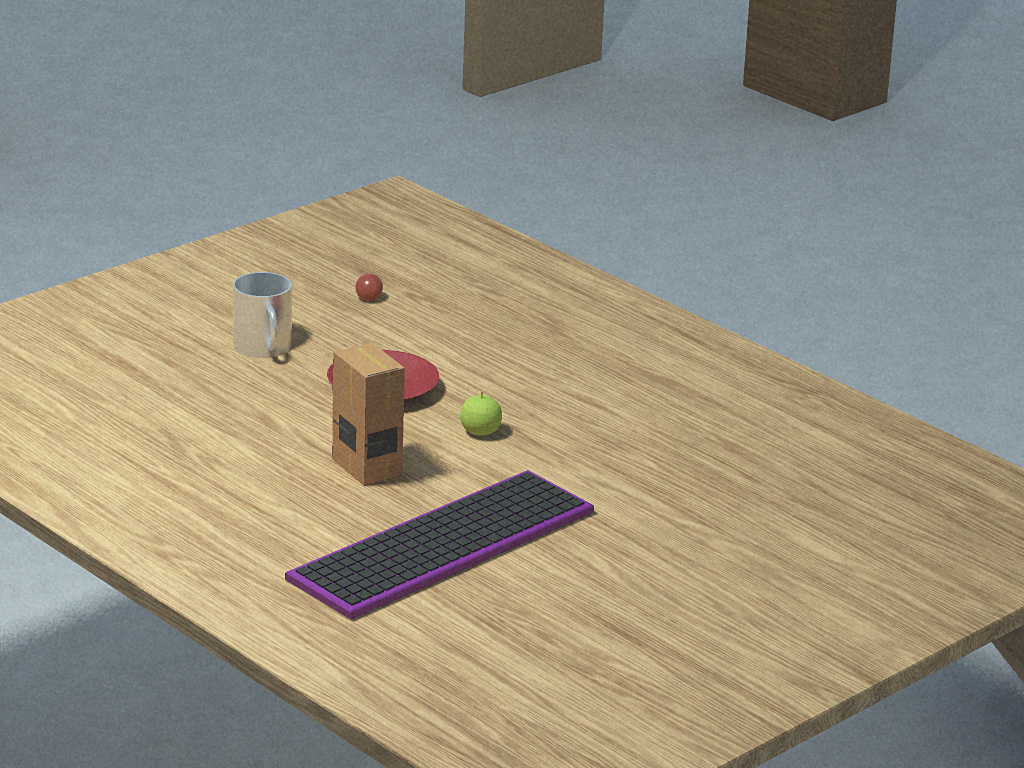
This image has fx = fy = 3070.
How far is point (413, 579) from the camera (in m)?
3.96
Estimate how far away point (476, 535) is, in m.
4.06
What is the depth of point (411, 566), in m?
3.98
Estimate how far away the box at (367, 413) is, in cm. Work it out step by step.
Actual size ≈ 19.3 cm
Edges: (367, 484), (369, 343)
Size in the image = sqrt((369 - 367)^2 + (484 - 343)^2) = 141 px
Depth = focal length * actual size / size in the image = 3070 * 19.3 / 141 = 420.2 cm
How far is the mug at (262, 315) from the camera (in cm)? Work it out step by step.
Actual size ≈ 13.3 cm
Edges: (262, 272), (262, 357)
Size in the image = 357 - 272 = 85 px
Depth = focal length * actual size / size in the image = 3070 * 13.3 / 85 = 480.4 cm
